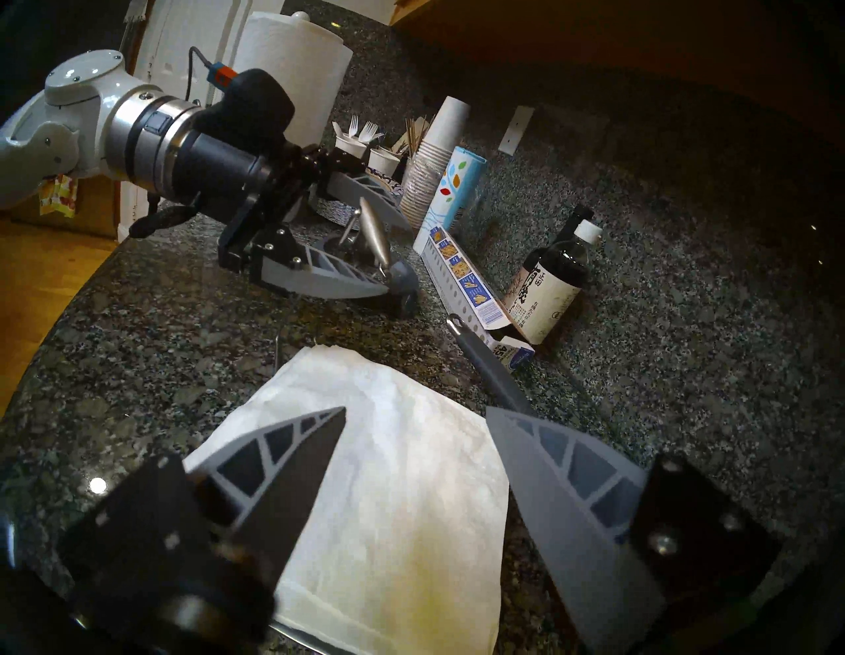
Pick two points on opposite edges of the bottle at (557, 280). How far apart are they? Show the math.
True span ≈ 6.5 cm
Edges: (535, 266), (577, 293)
Span in pixels = sqrt((577 - 535)^2 + (293 - 266)^2) = 50 px
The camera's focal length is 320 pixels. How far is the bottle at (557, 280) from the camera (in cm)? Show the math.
Depth = focal length * true span / span in pixels = 320 * 6.5 / 50 = 41.6 cm
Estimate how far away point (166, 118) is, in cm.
17.7
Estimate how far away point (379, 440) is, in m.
0.210
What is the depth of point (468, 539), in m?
0.175
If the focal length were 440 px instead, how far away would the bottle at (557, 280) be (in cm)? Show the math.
Depth = focal length * true span / span in pixels = 440 * 6.5 / 50 = 57.2 cm
